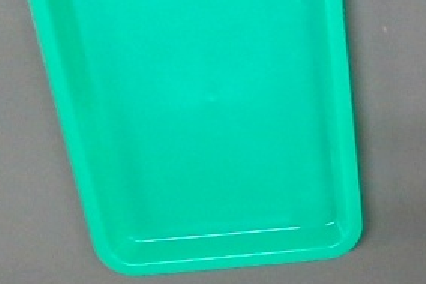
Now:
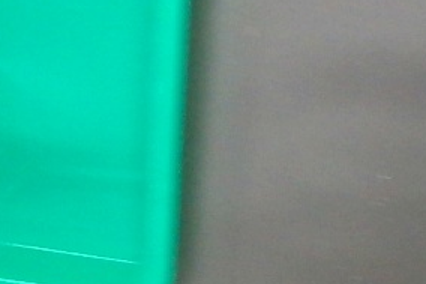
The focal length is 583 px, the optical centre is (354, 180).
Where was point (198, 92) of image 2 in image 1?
[356, 83]
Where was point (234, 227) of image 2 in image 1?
[397, 178]
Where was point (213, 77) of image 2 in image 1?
[364, 69]
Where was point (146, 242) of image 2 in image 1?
[339, 203]
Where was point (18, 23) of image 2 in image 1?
[228, 67]
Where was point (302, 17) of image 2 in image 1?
[417, 10]
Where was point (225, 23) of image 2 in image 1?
[366, 29]
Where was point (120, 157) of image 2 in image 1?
[309, 145]
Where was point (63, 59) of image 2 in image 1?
[261, 84]
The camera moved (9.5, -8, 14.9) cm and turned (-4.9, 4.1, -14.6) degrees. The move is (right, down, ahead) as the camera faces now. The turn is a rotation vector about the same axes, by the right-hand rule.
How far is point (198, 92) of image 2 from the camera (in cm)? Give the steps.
Match in image 1: (356, 83)
Lens distortion: small
Without the rotation = (356, 83) rotated by (4.9, -4.1, 14.6) degrees = (346, 30)
Shift in x = 346 - 198 = 148 px
Pixels from centre = 346 - 354 = -8 px
Depth = (focal length * move right - pixels from centre * move ahead) / shift = (583 * 9.5 - (-8) * 14.9) / 148 = (5538.5 - (-119.2)) / 148 = 5657.7 / 148 = 38.2 cm
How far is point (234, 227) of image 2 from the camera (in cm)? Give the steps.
Match in image 1: (397, 178)
Lens distortion: small
Without the rotation = (397, 178) rotated by (4.9, -4.1, 14.6) degrees = (361, 134)
Shift in x = 361 - 234 = 127 px
Pixels from centre = 361 - 354 = 7 px
Depth = (focal length * move right - pixels from centre * move ahead) / shift = (583 * 9.5 - 7 * 14.9) / 127 = (5538.5 - 104.3) / 127 = 5434.2 / 127 = 42.8 cm
